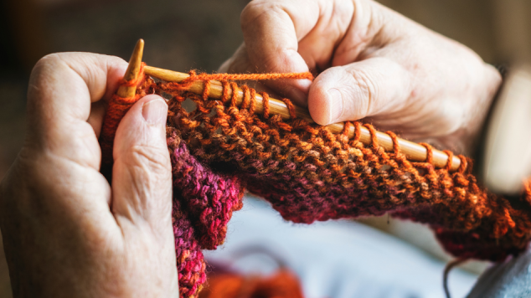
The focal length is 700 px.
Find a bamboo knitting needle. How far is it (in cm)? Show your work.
Position in the image: (285, 113)
Endpoints: (129, 68), (458, 163)
Span in pixels = √((458 − 129)² + (163 − 68)²) = 342 px
Real span ≈ 15.5 cm
Distance from the camera = focal length × real span / span in pixels = 700 × 15.5 / 342 = 31.7 cm
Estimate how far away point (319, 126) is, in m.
0.31
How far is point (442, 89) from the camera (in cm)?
38.4
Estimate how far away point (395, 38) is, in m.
0.38
